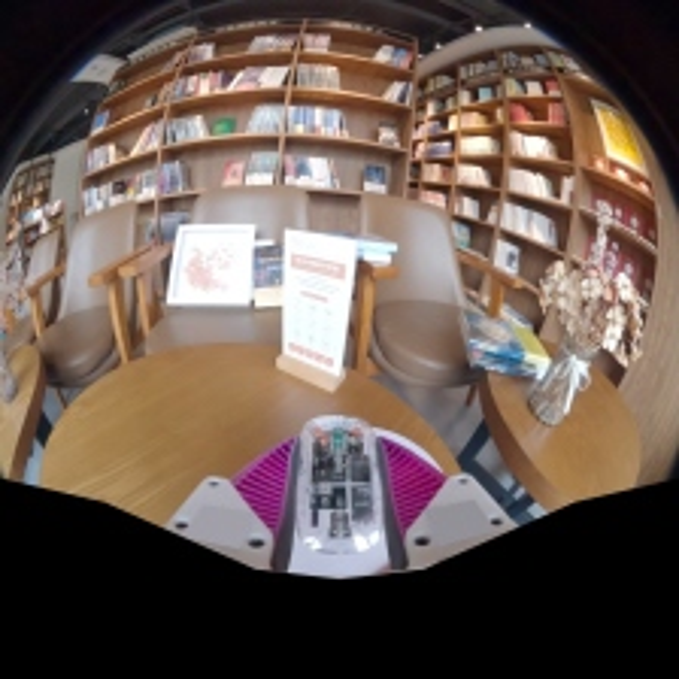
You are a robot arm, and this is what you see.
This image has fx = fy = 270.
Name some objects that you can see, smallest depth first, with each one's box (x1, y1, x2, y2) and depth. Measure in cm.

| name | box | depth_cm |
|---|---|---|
| white menu sign | [282, 230, 355, 376] | 32.9 |
| book | [512, 324, 552, 370] | 46.9 |
| book | [464, 309, 524, 364] | 50.8 |
| white picture frame | [167, 224, 255, 306] | 80.9 |
| book | [255, 246, 285, 309] | 84.7 |
| brown leather chair | [121, 185, 309, 355] | 87.0 |
| brown leather chair | [355, 194, 482, 388] | 92.9 |
| book | [246, 152, 279, 185] | 141.1 |
| book | [379, 121, 400, 149] | 145.4 |
| book | [221, 161, 246, 185] | 155.8 |
| book | [364, 164, 388, 194] | 168.0 |
| book | [494, 239, 521, 276] | 193.9 |
| book | [452, 221, 470, 249] | 259.6 |

